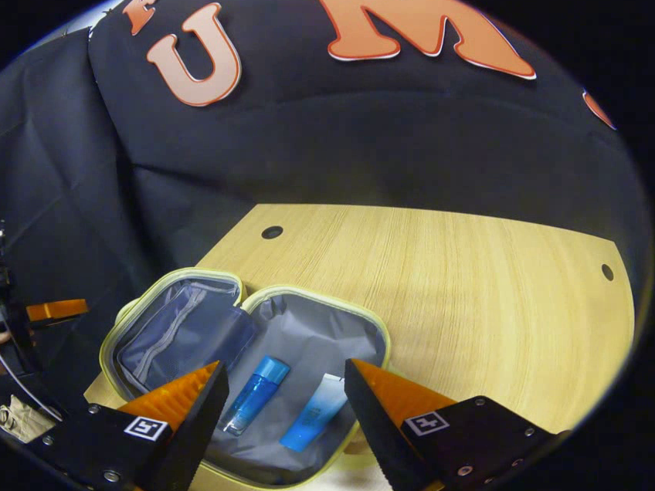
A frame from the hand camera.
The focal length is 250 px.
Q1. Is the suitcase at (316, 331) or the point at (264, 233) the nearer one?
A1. suitcase at (316, 331)

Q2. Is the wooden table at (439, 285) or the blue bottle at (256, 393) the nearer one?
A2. blue bottle

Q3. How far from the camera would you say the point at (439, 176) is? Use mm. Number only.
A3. 451

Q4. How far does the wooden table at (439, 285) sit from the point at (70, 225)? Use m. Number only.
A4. 1.001

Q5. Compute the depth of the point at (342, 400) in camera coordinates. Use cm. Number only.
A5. 23.0

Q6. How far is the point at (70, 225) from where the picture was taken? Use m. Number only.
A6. 0.459

